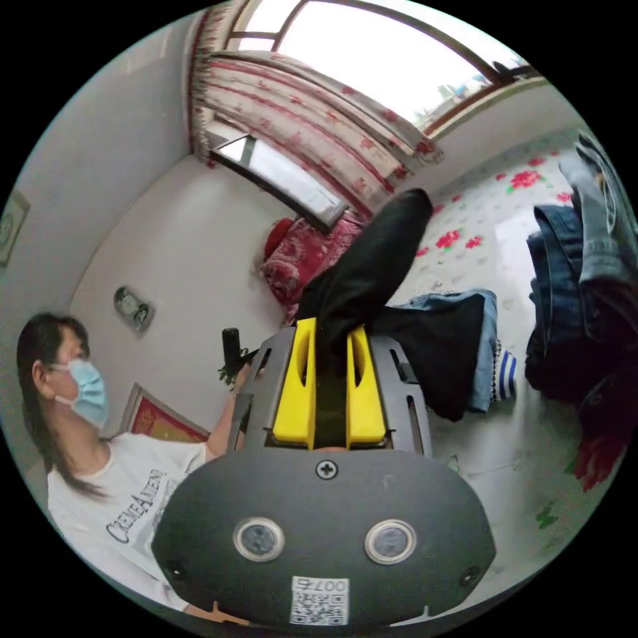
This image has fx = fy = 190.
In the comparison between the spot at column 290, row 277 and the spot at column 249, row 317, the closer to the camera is the spot at column 290, row 277.
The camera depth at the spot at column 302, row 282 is 4.8 feet.
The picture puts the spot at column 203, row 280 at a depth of 5.4 feet.
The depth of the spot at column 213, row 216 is 5.1 feet.
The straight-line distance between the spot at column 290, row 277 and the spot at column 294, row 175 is 3.6 feet.
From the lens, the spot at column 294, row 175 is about 4.9 feet away.
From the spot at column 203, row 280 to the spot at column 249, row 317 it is 2.0 feet.
